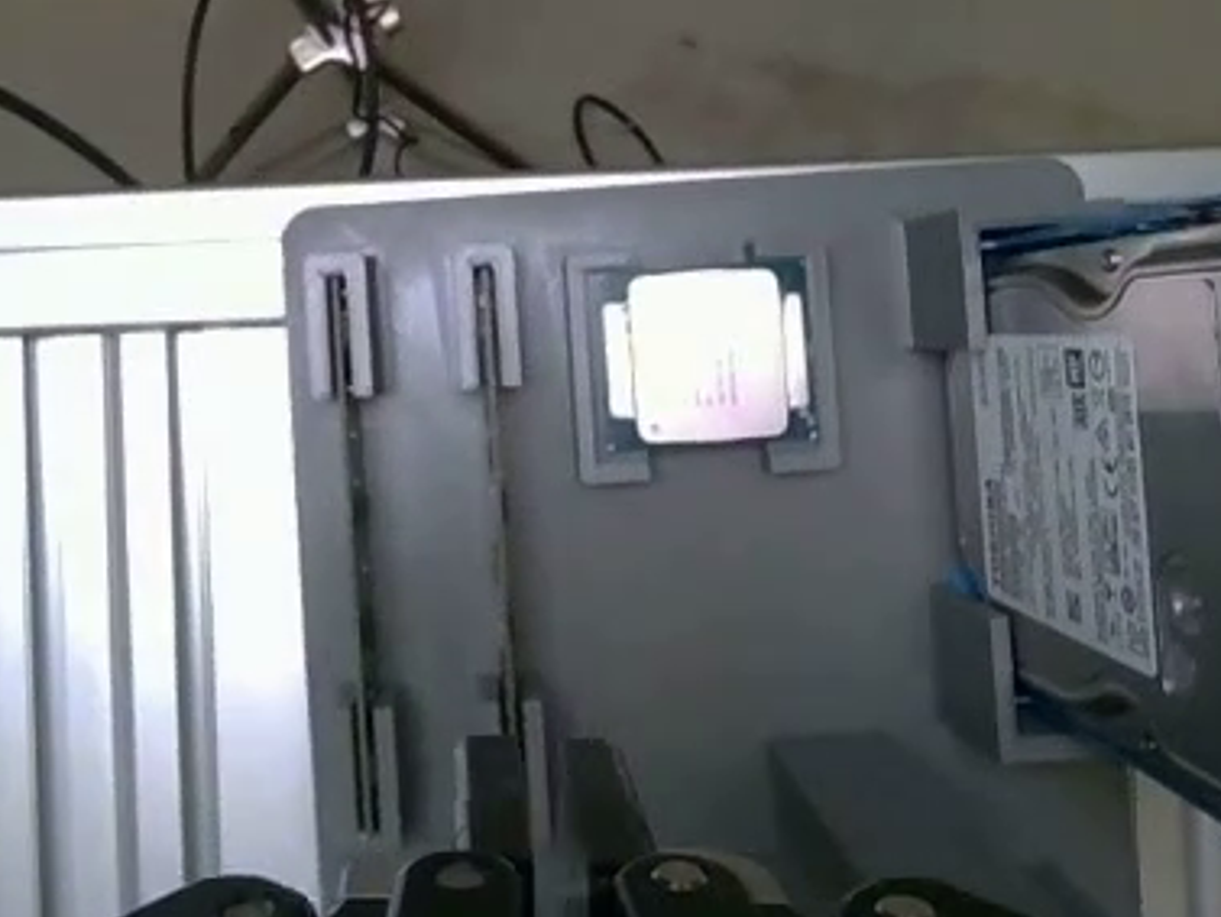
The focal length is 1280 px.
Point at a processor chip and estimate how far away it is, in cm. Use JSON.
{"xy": [714, 371], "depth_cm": 31.5}
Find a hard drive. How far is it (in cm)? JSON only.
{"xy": [1174, 533], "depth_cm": 21.8}
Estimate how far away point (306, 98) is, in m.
1.083
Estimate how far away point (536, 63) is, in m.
1.208
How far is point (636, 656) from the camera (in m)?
0.326
